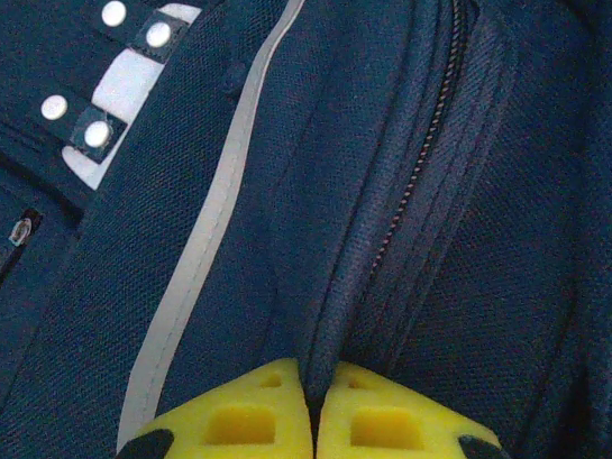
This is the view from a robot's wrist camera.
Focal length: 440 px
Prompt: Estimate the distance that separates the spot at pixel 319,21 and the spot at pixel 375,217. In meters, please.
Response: About 0.057 m

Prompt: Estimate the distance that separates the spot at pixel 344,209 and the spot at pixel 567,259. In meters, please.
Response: About 0.054 m

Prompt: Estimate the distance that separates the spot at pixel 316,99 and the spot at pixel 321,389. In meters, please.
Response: About 0.063 m

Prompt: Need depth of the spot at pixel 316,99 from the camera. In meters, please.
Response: About 0.101 m

